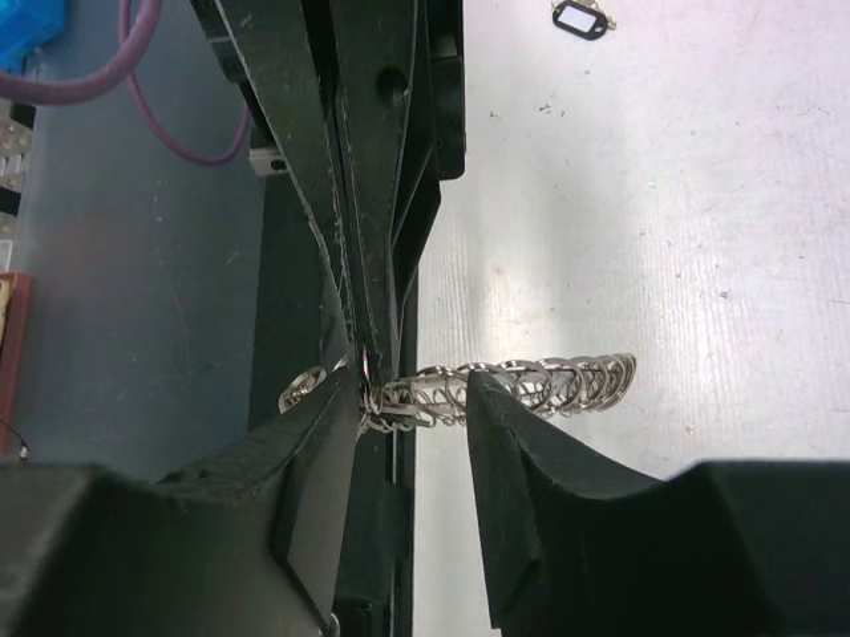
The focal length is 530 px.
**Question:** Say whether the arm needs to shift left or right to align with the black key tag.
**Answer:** right

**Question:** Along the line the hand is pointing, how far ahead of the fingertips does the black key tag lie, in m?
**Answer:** 0.382

